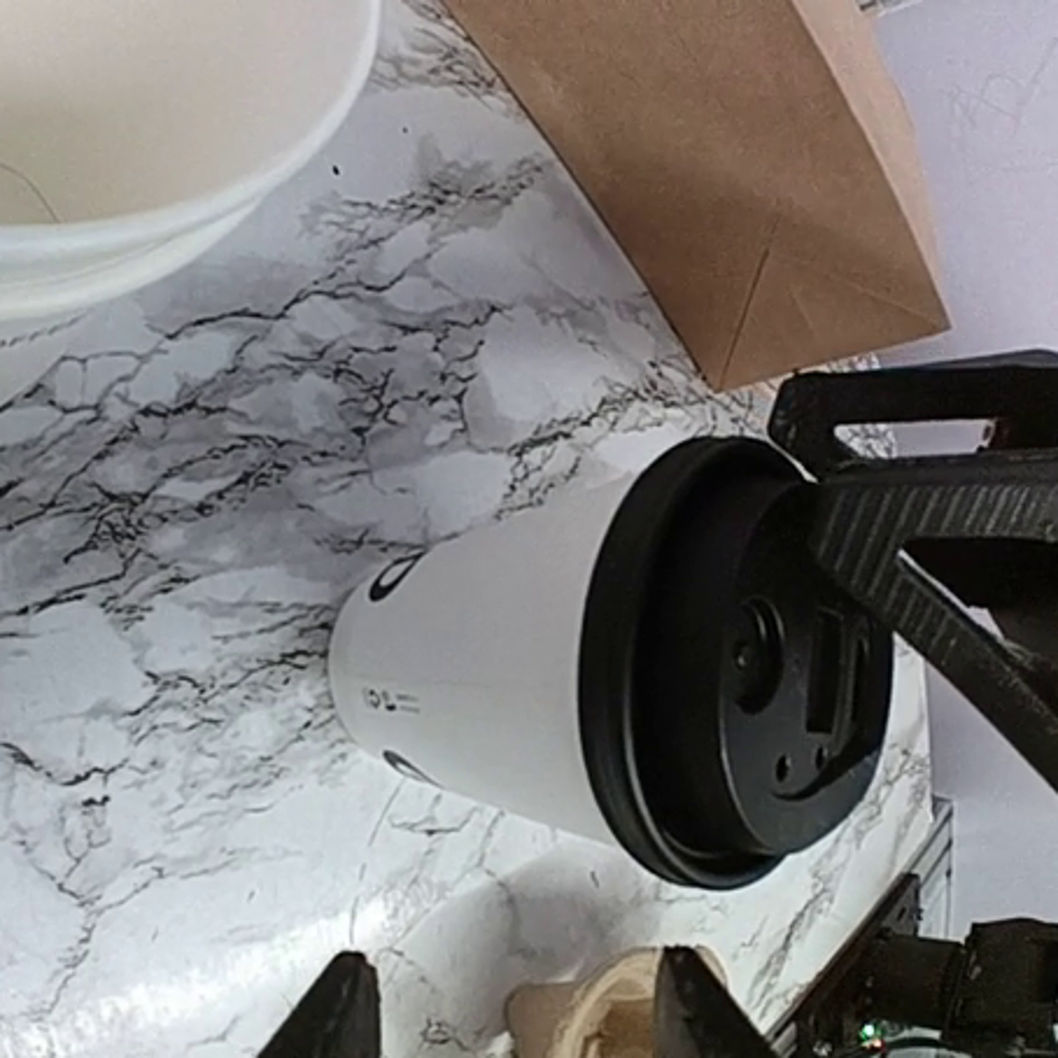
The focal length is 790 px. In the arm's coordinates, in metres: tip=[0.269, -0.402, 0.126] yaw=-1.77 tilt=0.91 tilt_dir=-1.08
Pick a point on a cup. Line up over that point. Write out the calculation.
Cup: pixel (625, 665)
Spot straight below the gripper: (184, 830)
Gap right in the picture ≈ 0.029 m
Gap up in the picture ≈ 0.042 m
Picture right, in the arm's axes = (cos(yaw), sin(yaw)) = (cos(-1.77), sin(-1.77)) = (-0.198, -0.980)
Picture up, in the arm's axes = (-sin(yaw), cos(yaw)) = (0.980, -0.198)
Move = gap right × picture right + gap up × picture up = 0.029 × (-0.198, -0.980) + 0.042 × (0.980, -0.198) = (0.035, -0.037) m
New position = tip + move = (0.269, -0.402) + (0.035, -0.037) = (0.304, -0.439) m
Distance to move = √(0.035² + (-0.037)²) = 0.051 m
Already lined up (within 0.02 m)? 0.051 ≥ 0.02, so no
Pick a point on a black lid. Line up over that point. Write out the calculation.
Black lid: pixel (735, 688)
Spot straight below the gripper: (184, 830)
Gap right in the picture ≈ 0.045 m
Gap up in the picture ≈ 0.037 m
Picture right, in the arm's axes = (cos(yaw), sin(yaw)) = (cos(-1.77), sin(-1.77)) = (-0.198, -0.980)
Picture up, in the arm's axes = (-sin(yaw), cos(yaw)) = (0.980, -0.198)
Move = gap right × picture right + gap up × picture up = 0.045 × (-0.198, -0.980) + 0.037 × (0.980, -0.198) = (0.027, -0.051) m
New position = tip + move = (0.269, -0.402) + (0.027, -0.051) = (0.296, -0.453) m
Distance to move = √(0.027² + (-0.051)²) = 0.058 m
Already lined up (within 0.02 m)? 0.058 ≥ 0.02, so no
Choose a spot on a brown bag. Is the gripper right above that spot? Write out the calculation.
Brown bag: pixel (735, 133)
Spot straight below the gripper: (184, 830)
Gap right in the picture ≈ 0.166 m
Gap up in the picture ≈ 0.235 m
Picture right, in the arm's axes = (cos(yaw), sin(yaw)) = (cos(-1.77), sin(-1.77)) = (-0.198, -0.980)
Picture up, in the arm's axes = (-sin(yaw), cos(yaw)) = (0.980, -0.198)
Move = gap right × picture right + gap up × picture up = 0.166 × (-0.198, -0.980) + 0.235 × (0.980, -0.198) = (0.197, -0.209) m
New position = tip + move = (0.269, -0.402) + (0.197, -0.209) = (0.466, -0.611) m
Distance to move = √(0.197² + (-0.209)²) = 0.287 m
Lined up (within 0.02 m)? 0.287 ≥ 0.02, so no
